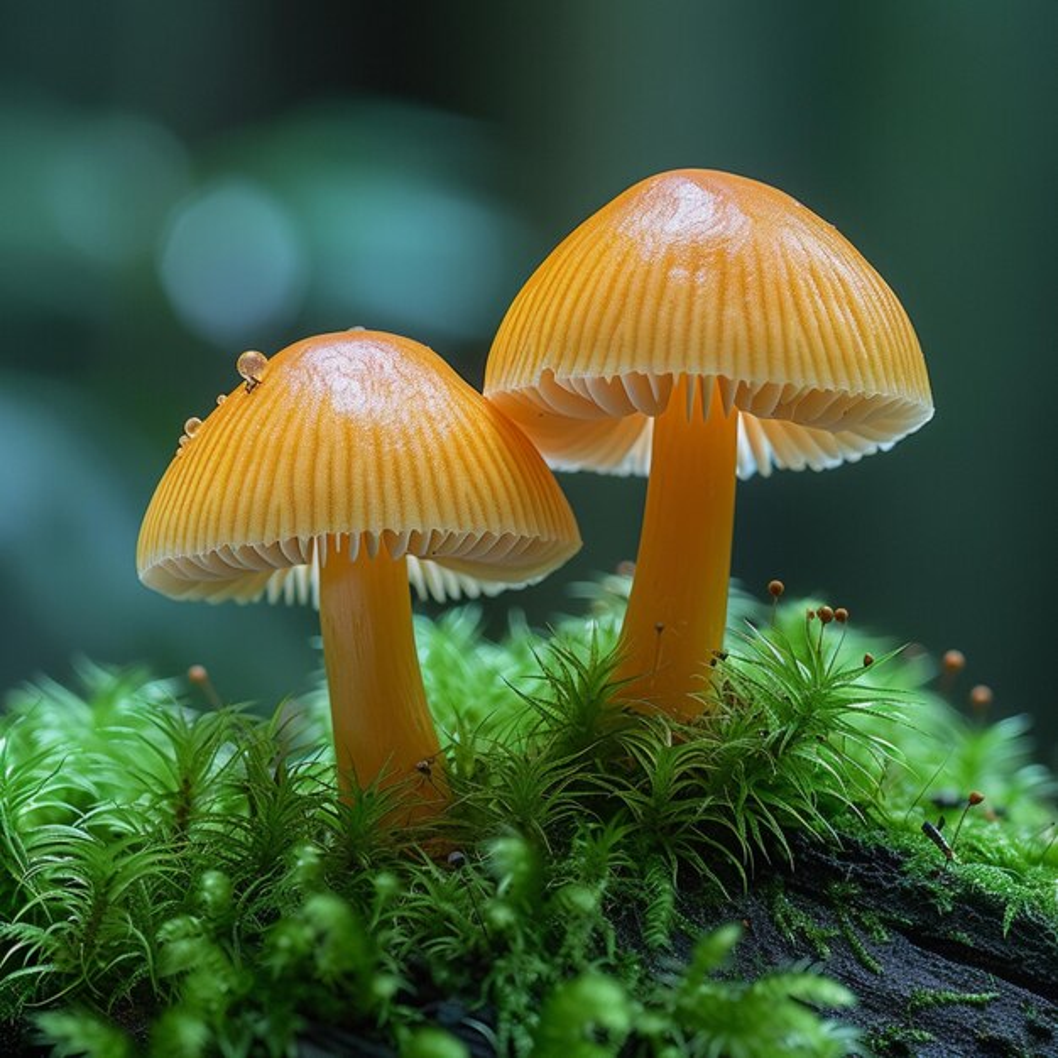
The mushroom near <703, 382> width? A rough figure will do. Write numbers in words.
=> three centimetres
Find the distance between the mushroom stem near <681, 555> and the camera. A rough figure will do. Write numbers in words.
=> thirteen centimetres
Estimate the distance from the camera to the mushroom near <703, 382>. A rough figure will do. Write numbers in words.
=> thirteen centimetres
